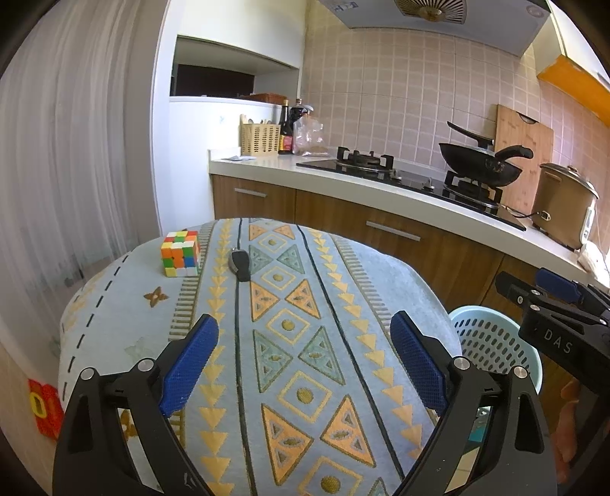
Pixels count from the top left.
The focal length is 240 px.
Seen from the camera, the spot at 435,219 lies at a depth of 47.8 centimeters.
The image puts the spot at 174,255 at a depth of 31.8 centimeters.
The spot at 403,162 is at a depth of 96.8 centimeters.
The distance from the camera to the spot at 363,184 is 55.3 centimeters.
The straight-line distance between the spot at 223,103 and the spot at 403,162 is 82.0 centimeters.
